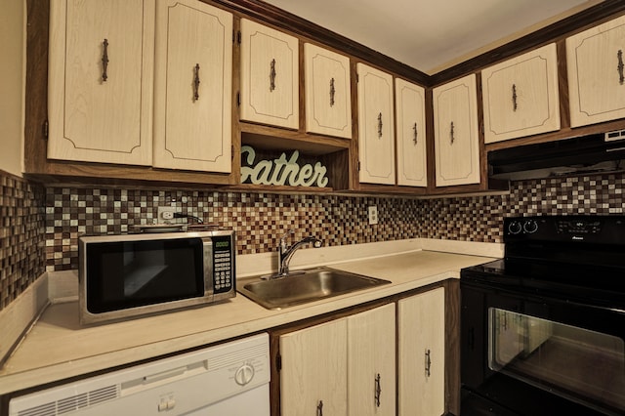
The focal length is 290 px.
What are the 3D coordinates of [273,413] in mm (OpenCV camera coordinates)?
(-131, 696, 980)

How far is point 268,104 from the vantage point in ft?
4.41

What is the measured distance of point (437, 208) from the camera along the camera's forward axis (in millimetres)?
2379

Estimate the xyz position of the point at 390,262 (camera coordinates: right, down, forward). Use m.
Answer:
(0.53, 0.37, 1.96)

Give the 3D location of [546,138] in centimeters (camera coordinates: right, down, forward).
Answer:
(124, -37, 154)

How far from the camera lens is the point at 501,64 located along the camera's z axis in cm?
170

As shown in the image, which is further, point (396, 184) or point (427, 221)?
point (427, 221)

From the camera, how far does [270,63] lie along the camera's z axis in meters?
1.35

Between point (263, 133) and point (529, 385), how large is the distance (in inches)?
65.7

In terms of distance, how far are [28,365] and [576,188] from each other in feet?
7.96

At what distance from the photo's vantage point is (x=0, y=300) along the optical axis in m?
0.69

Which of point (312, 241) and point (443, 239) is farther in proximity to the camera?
point (443, 239)

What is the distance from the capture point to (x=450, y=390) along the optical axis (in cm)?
159

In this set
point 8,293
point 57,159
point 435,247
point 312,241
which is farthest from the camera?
point 435,247

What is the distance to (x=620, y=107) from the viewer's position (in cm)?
131

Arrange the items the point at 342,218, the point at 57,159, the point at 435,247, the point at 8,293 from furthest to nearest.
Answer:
the point at 435,247, the point at 342,218, the point at 57,159, the point at 8,293

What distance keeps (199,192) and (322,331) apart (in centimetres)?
88

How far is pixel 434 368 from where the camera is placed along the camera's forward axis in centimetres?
156

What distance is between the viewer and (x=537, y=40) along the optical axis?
5.13ft

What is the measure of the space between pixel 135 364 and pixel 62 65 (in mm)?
947

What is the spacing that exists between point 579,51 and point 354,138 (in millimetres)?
1162

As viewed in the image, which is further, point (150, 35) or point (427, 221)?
point (427, 221)

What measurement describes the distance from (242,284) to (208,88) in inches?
35.0
